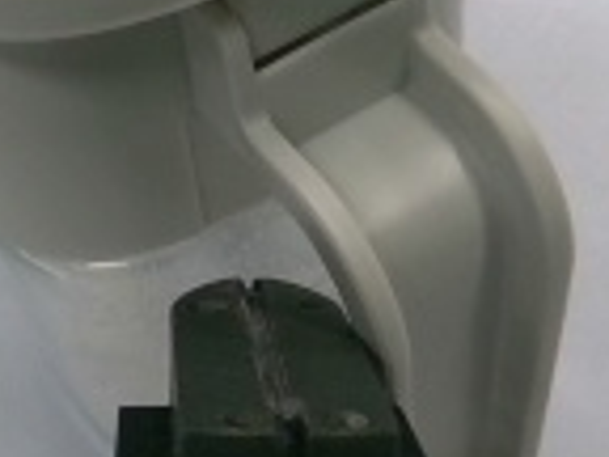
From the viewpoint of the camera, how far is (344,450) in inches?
3.07

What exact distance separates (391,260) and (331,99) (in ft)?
0.055

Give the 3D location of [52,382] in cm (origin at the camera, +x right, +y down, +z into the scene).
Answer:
(-4.9, 3.0, 17.4)

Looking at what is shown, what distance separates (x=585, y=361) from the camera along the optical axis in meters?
0.170

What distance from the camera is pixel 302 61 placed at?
87 mm

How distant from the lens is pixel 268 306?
103 mm

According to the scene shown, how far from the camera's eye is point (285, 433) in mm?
80

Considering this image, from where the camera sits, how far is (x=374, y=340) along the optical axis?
9.2 cm

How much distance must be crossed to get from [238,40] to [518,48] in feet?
0.493

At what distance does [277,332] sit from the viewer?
9.5 centimetres

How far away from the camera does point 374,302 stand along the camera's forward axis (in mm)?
89

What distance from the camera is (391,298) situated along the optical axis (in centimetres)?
9.0

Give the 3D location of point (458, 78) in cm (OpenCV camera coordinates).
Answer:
(1.4, -1.4, 9.0)

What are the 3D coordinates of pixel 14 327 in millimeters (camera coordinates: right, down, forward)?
(-60, 20, 183)
